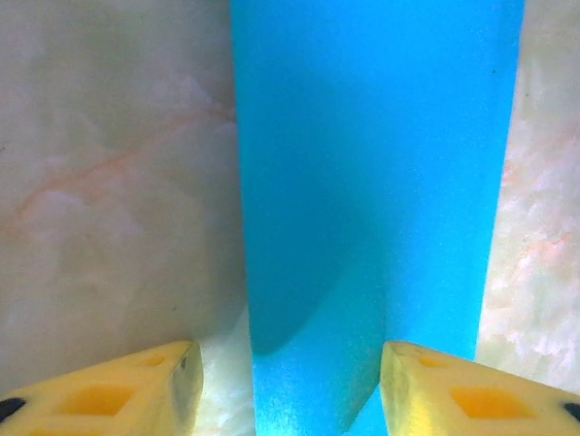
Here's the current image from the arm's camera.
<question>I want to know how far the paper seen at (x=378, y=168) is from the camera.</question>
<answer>About 4.0 inches</answer>
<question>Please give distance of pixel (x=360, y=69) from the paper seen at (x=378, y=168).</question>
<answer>About 1.0 inches</answer>
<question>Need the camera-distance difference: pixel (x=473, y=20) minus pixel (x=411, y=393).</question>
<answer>About 1.2 inches</answer>
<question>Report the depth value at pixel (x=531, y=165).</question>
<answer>About 5.4 inches</answer>
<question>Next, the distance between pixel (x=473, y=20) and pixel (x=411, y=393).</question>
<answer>About 3.7 inches</answer>
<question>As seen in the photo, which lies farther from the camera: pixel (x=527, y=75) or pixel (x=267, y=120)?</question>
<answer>Pixel (x=527, y=75)</answer>
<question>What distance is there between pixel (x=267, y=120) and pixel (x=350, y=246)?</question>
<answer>About 1.6 inches</answer>
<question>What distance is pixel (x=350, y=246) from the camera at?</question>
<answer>About 4.1 inches</answer>
